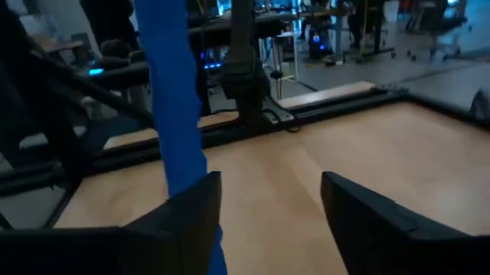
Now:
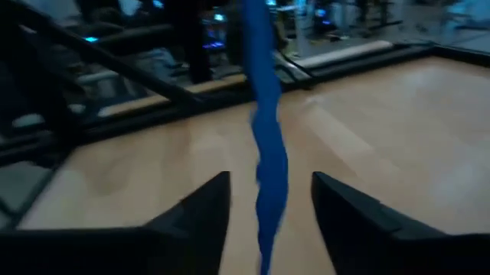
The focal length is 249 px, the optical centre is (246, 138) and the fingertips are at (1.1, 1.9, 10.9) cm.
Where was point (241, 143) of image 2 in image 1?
[231, 181]
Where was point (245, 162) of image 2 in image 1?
[235, 196]
